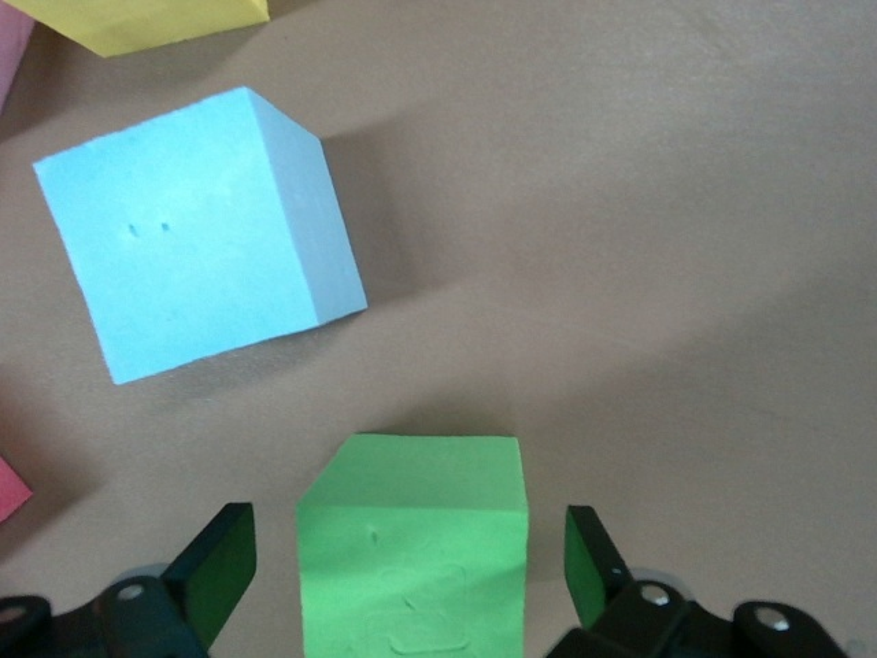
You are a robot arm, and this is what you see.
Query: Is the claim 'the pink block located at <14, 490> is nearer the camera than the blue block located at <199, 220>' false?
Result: yes
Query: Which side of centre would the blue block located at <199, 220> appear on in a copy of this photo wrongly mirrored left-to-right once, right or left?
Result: right
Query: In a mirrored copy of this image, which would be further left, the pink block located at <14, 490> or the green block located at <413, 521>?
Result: the green block
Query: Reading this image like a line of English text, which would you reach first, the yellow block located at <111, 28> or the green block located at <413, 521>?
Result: the yellow block
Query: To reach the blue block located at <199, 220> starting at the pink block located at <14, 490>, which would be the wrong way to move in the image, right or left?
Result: left
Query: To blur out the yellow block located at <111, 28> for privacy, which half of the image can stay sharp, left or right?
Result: right
